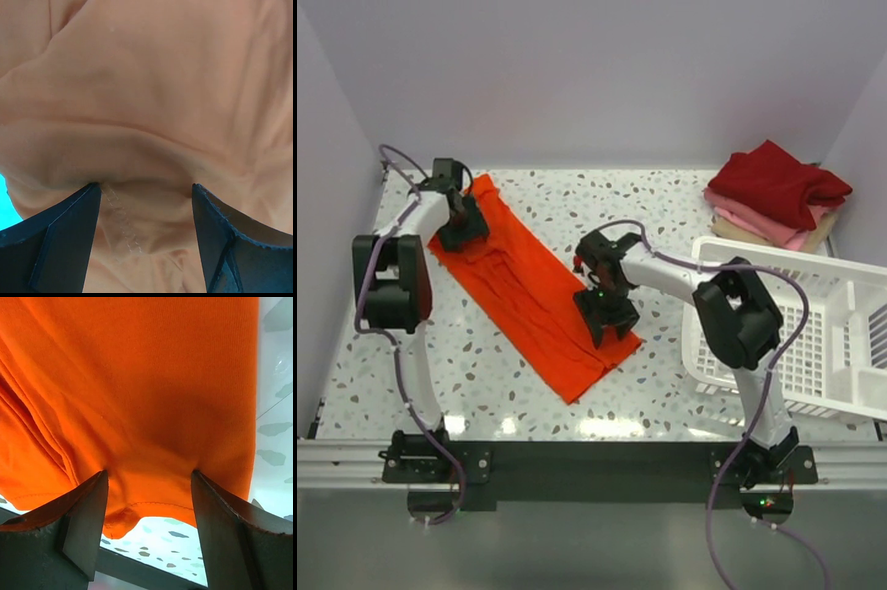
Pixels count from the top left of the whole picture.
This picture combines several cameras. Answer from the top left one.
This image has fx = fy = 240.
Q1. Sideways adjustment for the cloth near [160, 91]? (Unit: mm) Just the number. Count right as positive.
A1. +10

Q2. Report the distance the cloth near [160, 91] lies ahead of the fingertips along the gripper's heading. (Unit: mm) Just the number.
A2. 38

